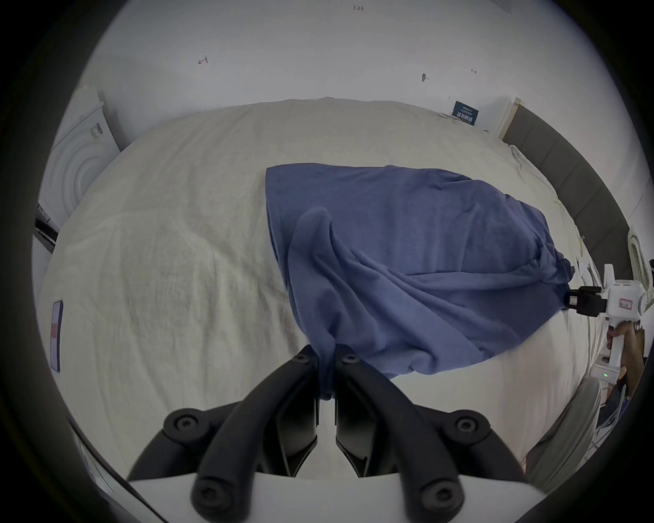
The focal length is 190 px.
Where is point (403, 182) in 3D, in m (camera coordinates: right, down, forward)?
(0.121, -0.128, 0.279)

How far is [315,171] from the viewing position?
27.9cm

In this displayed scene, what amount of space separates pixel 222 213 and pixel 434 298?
0.933ft

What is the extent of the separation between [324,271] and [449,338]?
0.141m

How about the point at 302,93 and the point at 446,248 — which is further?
the point at 302,93

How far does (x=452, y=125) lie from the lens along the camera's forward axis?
56.2 centimetres

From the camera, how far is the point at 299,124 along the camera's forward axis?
40.7 cm

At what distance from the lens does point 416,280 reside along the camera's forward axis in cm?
19.0

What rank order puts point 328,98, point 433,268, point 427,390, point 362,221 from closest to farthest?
point 427,390 < point 433,268 < point 362,221 < point 328,98

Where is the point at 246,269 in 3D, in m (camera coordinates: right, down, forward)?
(-0.089, 0.008, 0.201)

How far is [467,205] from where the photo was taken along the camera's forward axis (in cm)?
27.1

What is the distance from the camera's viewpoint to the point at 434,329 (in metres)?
0.160

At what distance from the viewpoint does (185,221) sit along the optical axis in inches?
8.95

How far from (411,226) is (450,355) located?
6.44 inches

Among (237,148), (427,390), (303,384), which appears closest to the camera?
(303,384)

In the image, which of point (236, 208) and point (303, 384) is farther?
point (236, 208)

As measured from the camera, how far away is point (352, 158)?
31.9cm

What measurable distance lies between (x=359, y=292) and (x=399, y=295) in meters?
0.038

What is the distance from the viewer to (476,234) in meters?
0.241

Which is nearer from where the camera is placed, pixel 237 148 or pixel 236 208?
pixel 236 208

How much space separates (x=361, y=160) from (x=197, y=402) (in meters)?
0.421

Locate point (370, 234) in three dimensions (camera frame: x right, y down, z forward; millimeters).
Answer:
(51, -33, 227)

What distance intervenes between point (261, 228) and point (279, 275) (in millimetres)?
69
